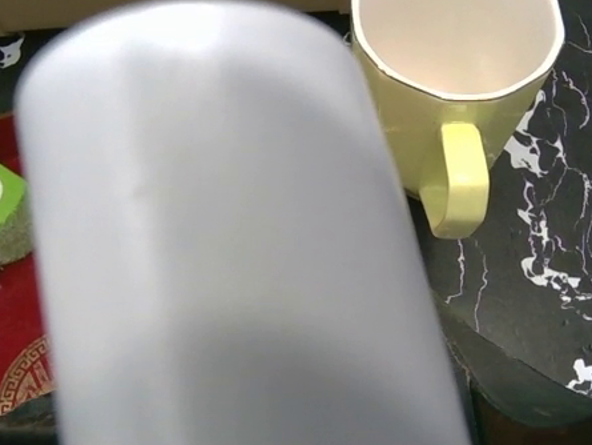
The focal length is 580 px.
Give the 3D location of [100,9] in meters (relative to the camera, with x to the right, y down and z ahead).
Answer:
(-0.112, -0.122, 0.348)

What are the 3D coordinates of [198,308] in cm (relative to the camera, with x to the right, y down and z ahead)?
(-1.2, 1.1, 7.4)

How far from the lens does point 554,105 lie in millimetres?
328

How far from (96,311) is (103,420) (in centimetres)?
1.5

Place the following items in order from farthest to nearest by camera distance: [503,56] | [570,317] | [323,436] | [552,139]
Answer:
1. [552,139]
2. [570,317]
3. [503,56]
4. [323,436]

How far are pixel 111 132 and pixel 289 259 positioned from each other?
0.030 meters

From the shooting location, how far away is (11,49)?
37.2 cm

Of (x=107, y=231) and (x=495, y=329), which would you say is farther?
(x=495, y=329)

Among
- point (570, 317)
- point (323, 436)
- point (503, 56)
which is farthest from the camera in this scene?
point (570, 317)

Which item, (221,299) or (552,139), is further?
(552,139)

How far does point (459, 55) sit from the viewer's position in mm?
249

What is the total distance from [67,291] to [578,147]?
0.309 meters

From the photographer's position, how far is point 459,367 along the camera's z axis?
0.088m

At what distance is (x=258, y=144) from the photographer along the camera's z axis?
8.2 centimetres

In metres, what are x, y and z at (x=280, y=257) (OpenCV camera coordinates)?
(-0.002, 0.005, 0.078)

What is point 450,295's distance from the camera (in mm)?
289

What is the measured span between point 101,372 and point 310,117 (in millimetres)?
45

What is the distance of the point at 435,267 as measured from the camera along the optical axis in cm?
29.5

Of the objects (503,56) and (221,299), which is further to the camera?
(503,56)

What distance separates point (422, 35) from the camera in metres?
0.246

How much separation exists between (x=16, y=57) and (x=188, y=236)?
34.6 centimetres

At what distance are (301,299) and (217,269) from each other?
0.038 ft

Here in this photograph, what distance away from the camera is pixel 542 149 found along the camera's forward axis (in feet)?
1.042
